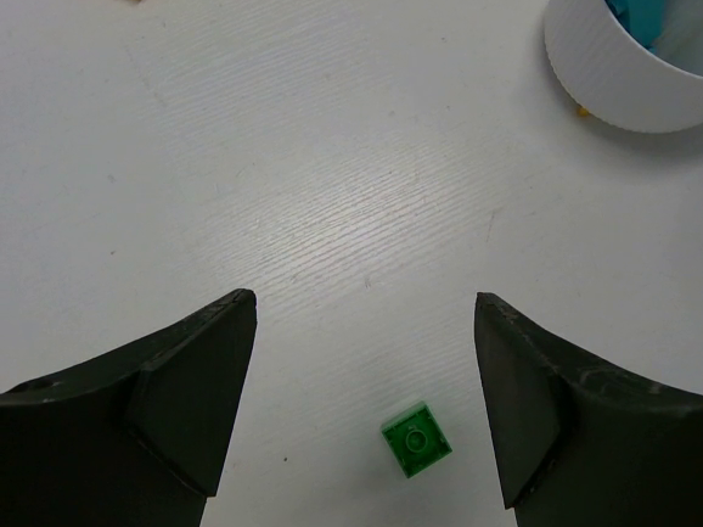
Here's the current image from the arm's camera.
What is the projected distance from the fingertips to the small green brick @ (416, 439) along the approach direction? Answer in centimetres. Still 1.1 centimetres.
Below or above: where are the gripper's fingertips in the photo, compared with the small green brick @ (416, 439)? The gripper's fingertips appear above the small green brick @ (416, 439) in the photo.
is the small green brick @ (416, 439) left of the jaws no
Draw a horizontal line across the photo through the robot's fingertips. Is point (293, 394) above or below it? In the photo, point (293, 394) is below the robot's fingertips.
